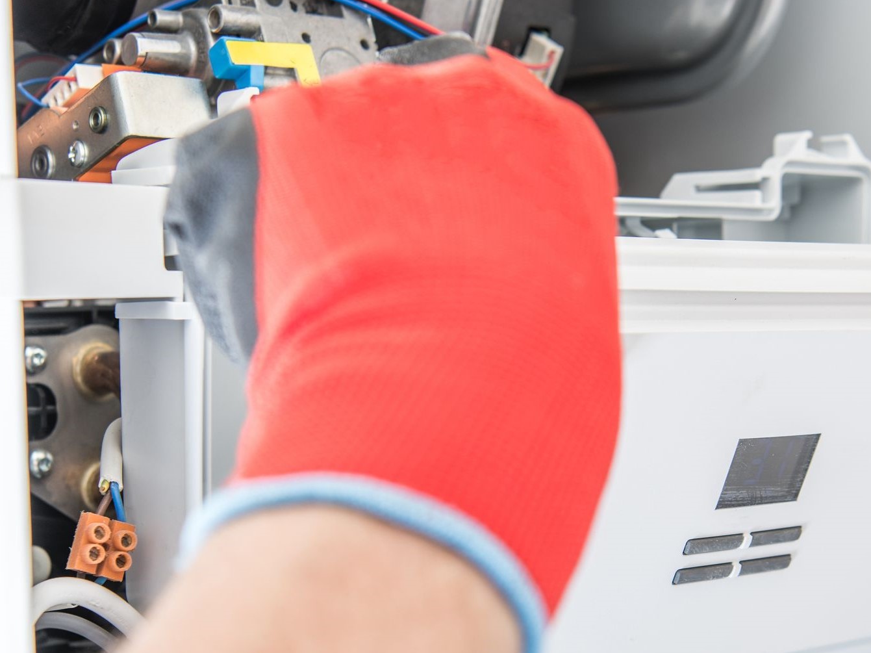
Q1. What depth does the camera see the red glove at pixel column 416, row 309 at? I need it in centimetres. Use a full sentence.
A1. Looking through the camera, the red glove at pixel column 416, row 309 is about 41.0 centimetres away.

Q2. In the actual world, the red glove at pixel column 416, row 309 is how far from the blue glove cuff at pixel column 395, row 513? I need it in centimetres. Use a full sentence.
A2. The blue glove cuff at pixel column 395, row 513 lies at a distance from the red glove at pixel column 416, row 309 of about 5.5 centimetres.

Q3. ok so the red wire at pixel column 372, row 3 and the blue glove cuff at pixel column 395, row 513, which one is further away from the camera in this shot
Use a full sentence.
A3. From the camera's viewpoint, the farther of the red wire at pixel column 372, row 3 and the blue glove cuff at pixel column 395, row 513 is the red wire.

